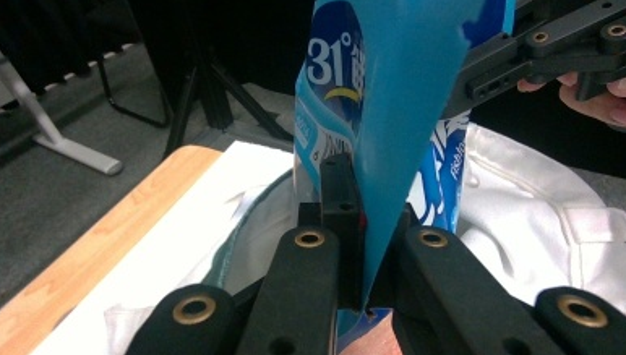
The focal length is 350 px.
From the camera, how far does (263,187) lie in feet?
1.290

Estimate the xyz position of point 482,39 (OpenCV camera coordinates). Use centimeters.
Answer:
(7.2, -5.8, 14.6)

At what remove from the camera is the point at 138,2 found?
113.7cm

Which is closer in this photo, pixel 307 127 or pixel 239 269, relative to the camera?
pixel 307 127

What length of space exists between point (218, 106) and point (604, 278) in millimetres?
1383

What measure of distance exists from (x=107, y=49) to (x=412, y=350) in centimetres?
246.4

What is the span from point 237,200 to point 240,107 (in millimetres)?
1269

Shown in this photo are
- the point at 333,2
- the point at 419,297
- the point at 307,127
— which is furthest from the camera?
the point at 307,127

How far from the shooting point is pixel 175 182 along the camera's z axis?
440mm

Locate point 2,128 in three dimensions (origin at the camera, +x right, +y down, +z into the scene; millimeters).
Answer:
(-1425, -224, 1621)

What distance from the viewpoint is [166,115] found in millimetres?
1536

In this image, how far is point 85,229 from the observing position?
118.9 cm

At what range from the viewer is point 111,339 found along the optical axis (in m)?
0.285

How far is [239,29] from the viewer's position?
129.8 cm

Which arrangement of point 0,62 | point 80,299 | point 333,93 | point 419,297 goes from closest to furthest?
1. point 419,297
2. point 333,93
3. point 80,299
4. point 0,62

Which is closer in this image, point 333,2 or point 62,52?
point 333,2

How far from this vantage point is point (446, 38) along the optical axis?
0.048m

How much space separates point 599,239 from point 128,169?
1.477 m

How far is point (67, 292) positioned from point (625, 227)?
456 mm

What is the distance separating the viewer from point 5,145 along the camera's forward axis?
1538 millimetres

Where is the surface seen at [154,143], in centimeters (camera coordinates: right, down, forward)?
(-66.8, -14.5, 149.1)

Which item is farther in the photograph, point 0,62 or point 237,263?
point 0,62

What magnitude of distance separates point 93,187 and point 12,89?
0.463 metres
